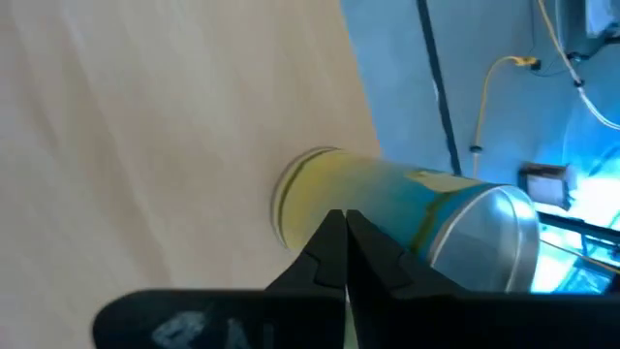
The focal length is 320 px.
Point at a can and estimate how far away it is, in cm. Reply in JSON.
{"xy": [427, 207], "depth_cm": 10.2}
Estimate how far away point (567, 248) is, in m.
2.784
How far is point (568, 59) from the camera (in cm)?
230.8
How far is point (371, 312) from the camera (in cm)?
7.0
